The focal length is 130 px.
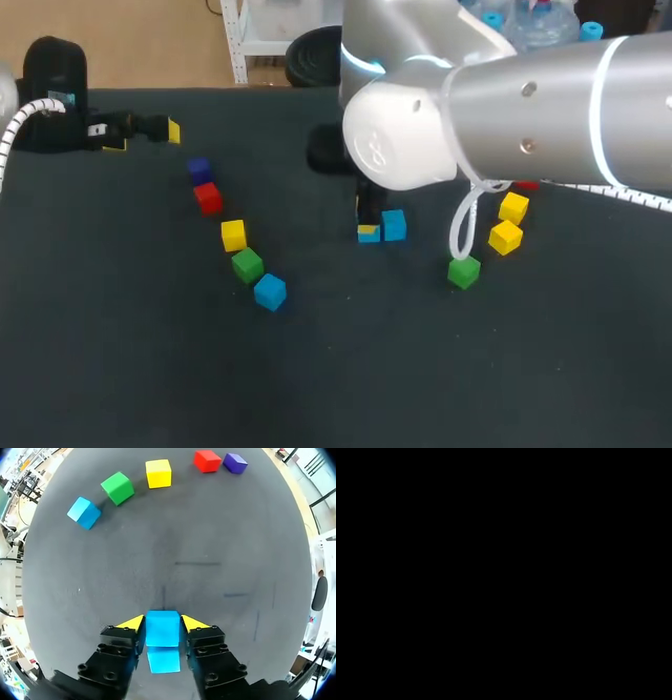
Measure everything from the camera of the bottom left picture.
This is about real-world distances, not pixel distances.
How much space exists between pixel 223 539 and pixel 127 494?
0.440 ft

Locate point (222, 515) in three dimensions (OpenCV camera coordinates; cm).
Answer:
(7.1, -7.5, 13.8)

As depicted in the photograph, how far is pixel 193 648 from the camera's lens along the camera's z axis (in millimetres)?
67

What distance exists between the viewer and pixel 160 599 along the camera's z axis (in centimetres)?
13.3

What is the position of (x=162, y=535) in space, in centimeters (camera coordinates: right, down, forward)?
(-0.6, -4.3, 13.6)

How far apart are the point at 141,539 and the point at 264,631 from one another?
214 mm

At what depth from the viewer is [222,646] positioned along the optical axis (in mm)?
66

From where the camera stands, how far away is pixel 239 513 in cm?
13.8

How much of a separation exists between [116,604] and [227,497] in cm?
20.5

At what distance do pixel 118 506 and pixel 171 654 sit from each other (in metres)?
0.182

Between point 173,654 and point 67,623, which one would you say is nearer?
point 173,654

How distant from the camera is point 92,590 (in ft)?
0.434

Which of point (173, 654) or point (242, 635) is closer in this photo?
point (173, 654)

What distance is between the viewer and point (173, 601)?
13.2 cm

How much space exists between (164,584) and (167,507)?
9.3cm

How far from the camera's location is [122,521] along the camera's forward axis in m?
0.137

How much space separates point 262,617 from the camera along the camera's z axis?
13.1cm

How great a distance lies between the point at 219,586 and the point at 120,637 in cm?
11.2

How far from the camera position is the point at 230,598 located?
5.22 inches

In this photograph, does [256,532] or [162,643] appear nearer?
[162,643]

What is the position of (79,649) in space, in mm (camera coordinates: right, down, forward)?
(-134, 117, 127)
